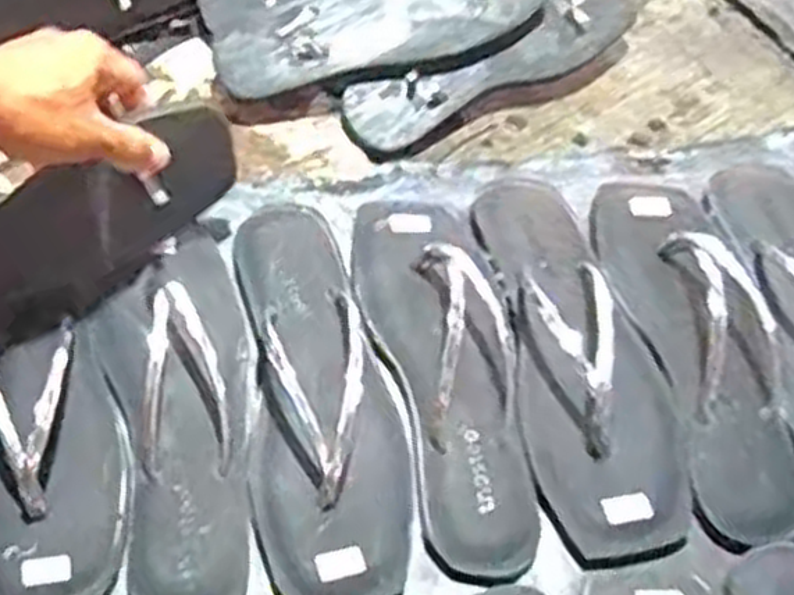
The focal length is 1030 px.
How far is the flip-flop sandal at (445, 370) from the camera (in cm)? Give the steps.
Edge pixels: (404, 202), (506, 580)
Physical span ≈ 23.1 cm
Apparent span = √((506 − 404)² + (580 − 202)²) = 392 px
Depth = focal length × physical span / apparent span = 1030 × 23.1 / 392 = 60.7 cm
